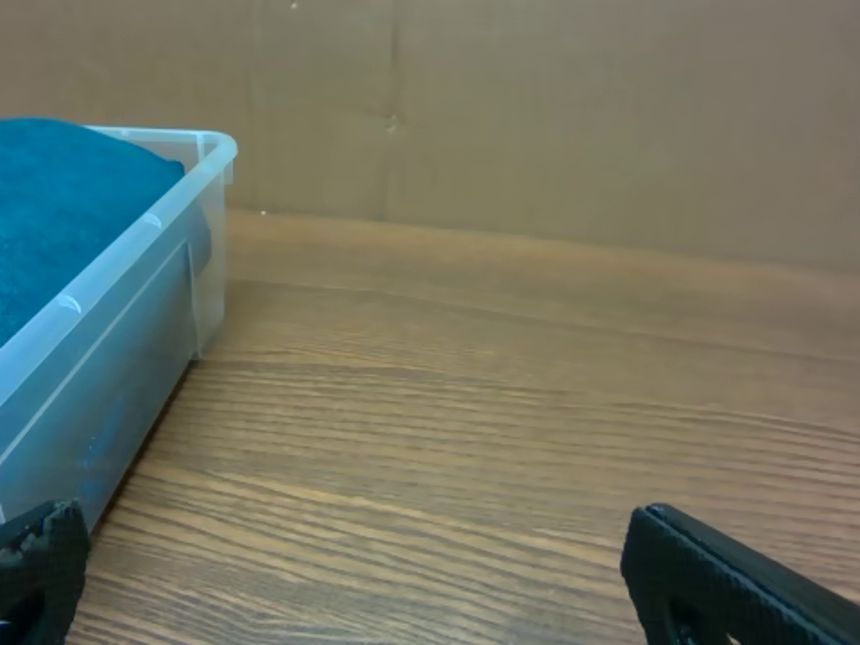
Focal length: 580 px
From the end effector fingertips to the container at (x=74, y=341) it is 17.1 cm.
